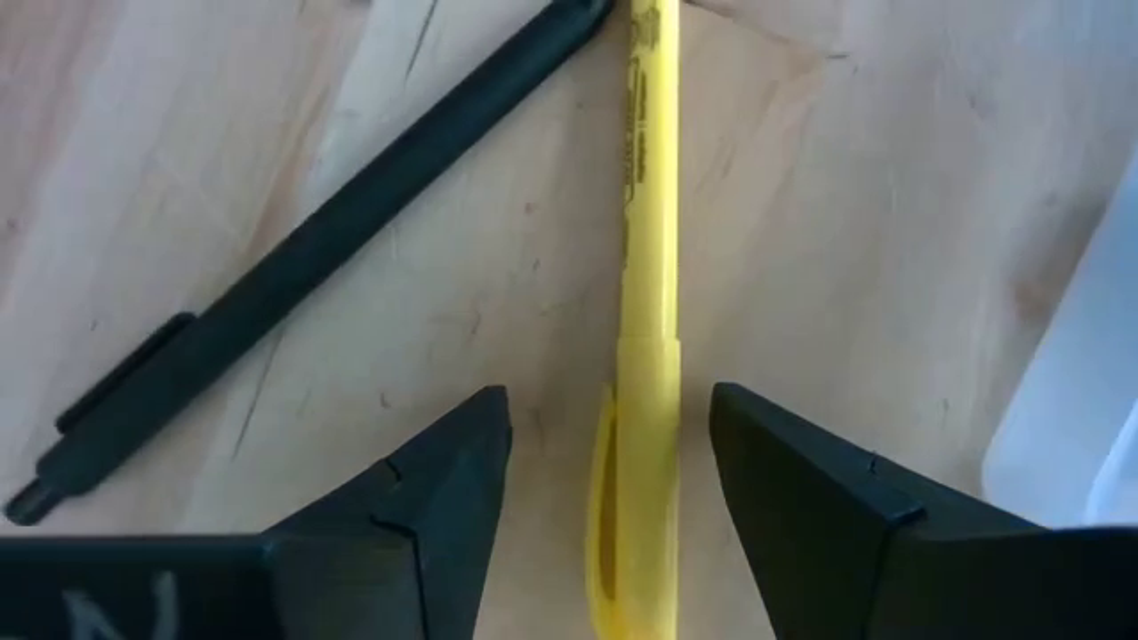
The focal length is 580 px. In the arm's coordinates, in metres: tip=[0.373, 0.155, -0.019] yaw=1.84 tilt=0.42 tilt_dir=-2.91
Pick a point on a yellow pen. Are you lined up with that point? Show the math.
Yellow pen: at (644, 303)
Spot straight below the gripper: (625, 418)
Offset right in the image ~ 0.001 m
Offset up in the image ~ 0.020 m
Image right, in the arm's axes = (cos(yaw), sin(yaw)) = (cos(1.84), sin(1.84)) = (-0.266, 0.964)
Image up, in the arm's axes = (-sin(yaw), cos(yaw)) = (-0.964, -0.266)
Move = offset right * image right + offset up * image up = 0.001 * (-0.266, 0.964) + 0.020 * (-0.964, -0.266) = (-0.020, -0.004) m
New position = tip + move = (0.373, 0.155) + (-0.020, -0.004) = (0.353, 0.151) m
Distance to move = sqrt((-0.020)**2 + (-0.004)**2) = 0.02040 m
Lined up (within 0.02 m)? 0.02040 >= 0.02, so no
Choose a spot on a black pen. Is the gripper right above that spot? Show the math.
Black pen: at (303, 249)
Spot straight below the gripper: (625, 418)
Offset right in the image ~ -0.053 m
Offset up in the image ~ 0.029 m
Image right, in the arm's axes = (cos(yaw), sin(yaw)) = (cos(1.84), sin(1.84)) = (-0.266, 0.964)
Image up, in the arm's axes = (-sin(yaw), cos(yaw)) = (-0.964, -0.266)
Move = offset right * image right + offset up * image up = -0.053 * (-0.266, 0.964) + 0.029 * (-0.964, -0.266) = (-0.014, -0.059) m
New position = tip + move = (0.373, 0.155) + (-0.014, -0.059) = (0.359, 0.096) m
Distance to move = sqrt((-0.014)**2 + (-0.059)**2) = 0.061 m
Lined up (within 0.02 m)? 0.061 >= 0.02, so no
